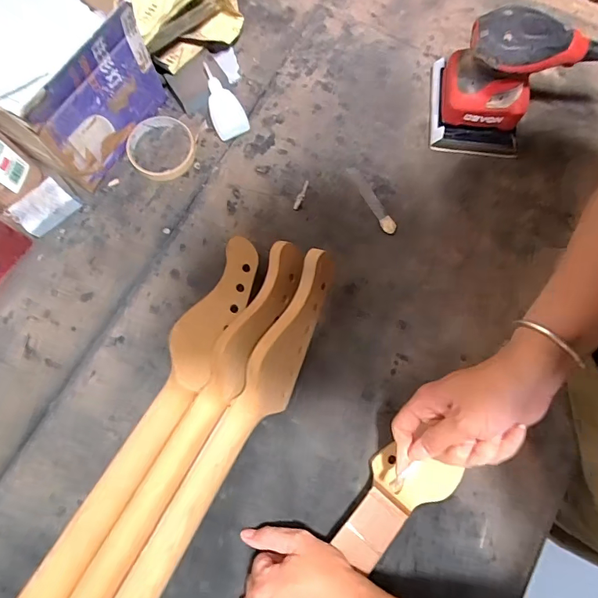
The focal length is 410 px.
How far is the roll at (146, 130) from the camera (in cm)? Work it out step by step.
Opposite edges: (125, 148), (196, 148)
Physical size across the view ≈ 9.0 cm
Apparent size = 196 - 125 = 71 px
Distance from the camera = focal length × physical size / apparent size = 410 × 9.0 / 71 = 52.0 cm
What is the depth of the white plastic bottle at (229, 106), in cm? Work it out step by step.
Opposite edges: (203, 61), (240, 135)
Physical size across the view ≈ 10.5 cm
Apparent size = √((240 - 203)² + (135 - 61)²) = 83 px
Distance from the camera = focal length × physical size / apparent size = 410 × 10.5 / 83 = 51.9 cm
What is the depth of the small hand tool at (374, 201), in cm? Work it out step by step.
Opposite edges: (350, 167), (394, 234)
Physical size across the view ≈ 10.0 cm
Apparent size = √((394 - 350)² + (234 - 167)²) = 80 px
Distance from the camera = focal length × physical size / apparent size = 410 × 10.0 / 80 = 51.2 cm
